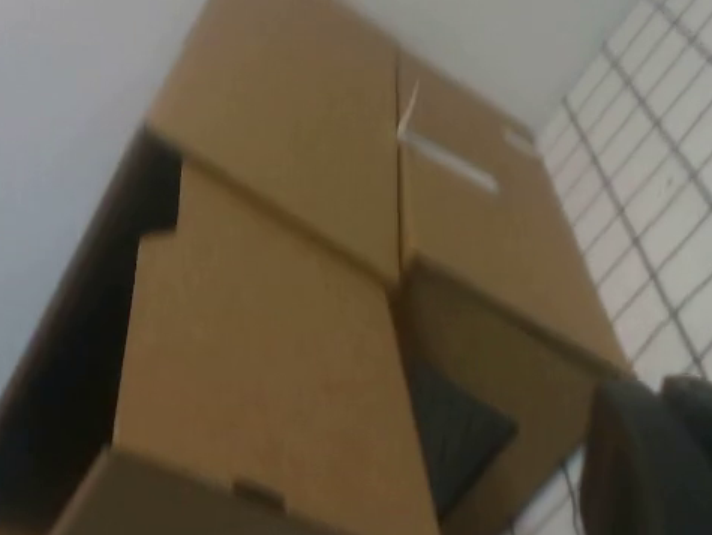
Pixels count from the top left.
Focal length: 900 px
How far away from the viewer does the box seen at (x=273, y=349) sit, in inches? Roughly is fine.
14 inches
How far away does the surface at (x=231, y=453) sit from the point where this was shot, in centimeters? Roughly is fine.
29 centimeters
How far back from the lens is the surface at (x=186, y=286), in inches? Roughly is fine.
13 inches
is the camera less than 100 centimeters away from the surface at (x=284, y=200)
yes
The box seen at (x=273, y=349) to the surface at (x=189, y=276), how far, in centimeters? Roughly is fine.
4 centimeters
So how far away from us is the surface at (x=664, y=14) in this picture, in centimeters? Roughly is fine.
67 centimeters
